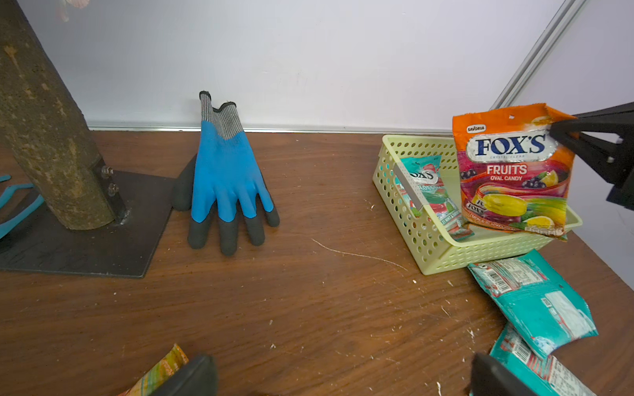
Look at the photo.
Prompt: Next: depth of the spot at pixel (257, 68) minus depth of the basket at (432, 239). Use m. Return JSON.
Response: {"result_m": 0.131}

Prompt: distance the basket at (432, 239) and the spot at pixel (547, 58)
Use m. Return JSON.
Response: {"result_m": 0.588}

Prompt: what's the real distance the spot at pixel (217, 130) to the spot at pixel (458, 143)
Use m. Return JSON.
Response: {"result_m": 0.351}

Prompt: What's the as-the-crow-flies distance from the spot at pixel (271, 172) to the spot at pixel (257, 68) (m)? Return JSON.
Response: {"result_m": 0.168}

